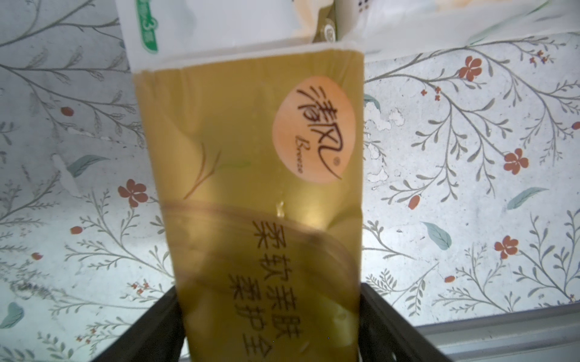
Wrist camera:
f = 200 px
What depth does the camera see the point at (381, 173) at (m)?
I'd say 0.145 m.
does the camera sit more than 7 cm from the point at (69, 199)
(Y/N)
Y
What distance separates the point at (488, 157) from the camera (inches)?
Around 5.7 in.
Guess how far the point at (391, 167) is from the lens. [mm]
Looks like 145 mm.
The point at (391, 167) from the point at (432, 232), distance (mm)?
Around 59 mm.
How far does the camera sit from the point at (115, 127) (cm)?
Roughly 13.6 cm.
